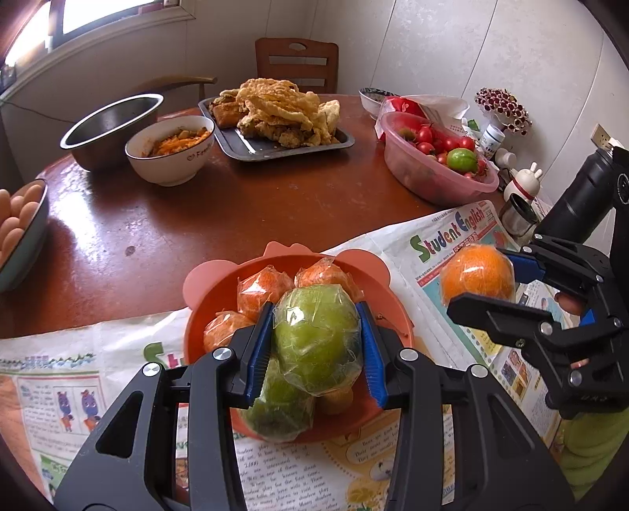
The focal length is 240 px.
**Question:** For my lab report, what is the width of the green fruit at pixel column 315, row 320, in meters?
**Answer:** 0.035 meters

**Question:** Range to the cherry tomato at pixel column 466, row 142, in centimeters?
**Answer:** 32.5 centimeters

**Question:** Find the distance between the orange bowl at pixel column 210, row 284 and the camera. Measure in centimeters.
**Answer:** 15.8 centimeters

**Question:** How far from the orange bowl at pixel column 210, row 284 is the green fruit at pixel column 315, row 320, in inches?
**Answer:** 3.9 inches

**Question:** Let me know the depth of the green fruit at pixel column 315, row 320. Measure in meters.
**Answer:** 0.092 meters

